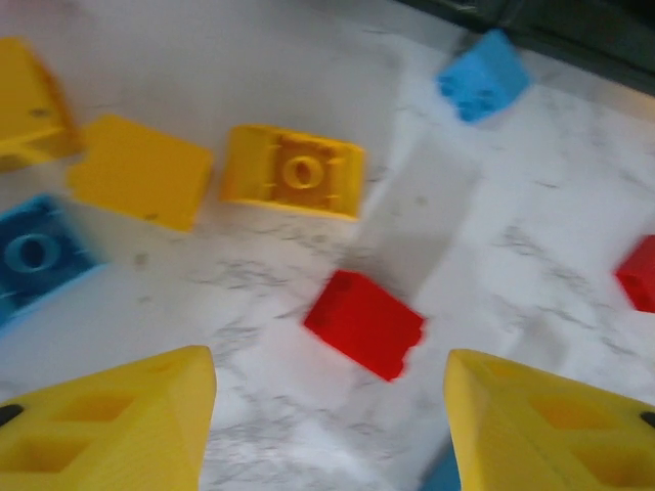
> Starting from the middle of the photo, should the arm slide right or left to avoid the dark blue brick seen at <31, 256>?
right
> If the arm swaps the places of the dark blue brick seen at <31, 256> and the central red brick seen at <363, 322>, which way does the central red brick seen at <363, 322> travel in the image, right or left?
left
